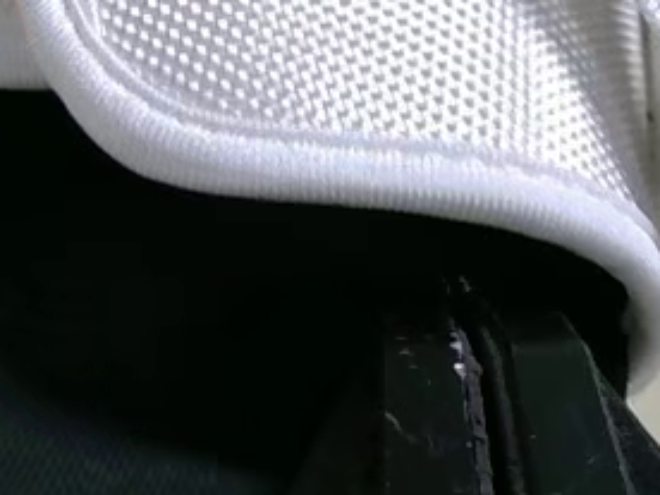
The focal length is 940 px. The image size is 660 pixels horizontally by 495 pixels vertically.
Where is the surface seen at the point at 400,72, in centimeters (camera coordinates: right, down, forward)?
(0.7, -1.6, 8.6)

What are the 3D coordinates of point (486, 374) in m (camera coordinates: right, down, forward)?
(0.012, 0.010, 0.073)

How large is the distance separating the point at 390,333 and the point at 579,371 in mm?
16

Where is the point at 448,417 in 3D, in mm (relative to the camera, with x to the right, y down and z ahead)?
(9, 12, 68)

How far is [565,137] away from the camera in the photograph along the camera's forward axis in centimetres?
8.7

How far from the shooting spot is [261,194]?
0.270 feet

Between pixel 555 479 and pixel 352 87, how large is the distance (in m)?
0.039

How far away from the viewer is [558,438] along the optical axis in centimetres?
6.5

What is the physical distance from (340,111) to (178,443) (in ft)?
0.117

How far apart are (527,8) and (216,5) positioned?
3.0cm

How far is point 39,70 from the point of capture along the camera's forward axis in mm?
94

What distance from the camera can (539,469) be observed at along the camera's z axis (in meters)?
0.063

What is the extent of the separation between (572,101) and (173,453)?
0.167ft

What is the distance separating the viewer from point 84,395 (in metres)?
0.095

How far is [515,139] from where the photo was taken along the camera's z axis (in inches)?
3.33

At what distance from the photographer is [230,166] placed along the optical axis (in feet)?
0.267

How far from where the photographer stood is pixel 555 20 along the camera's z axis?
0.308 feet

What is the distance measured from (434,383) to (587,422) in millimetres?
12

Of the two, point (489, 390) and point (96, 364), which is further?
point (96, 364)
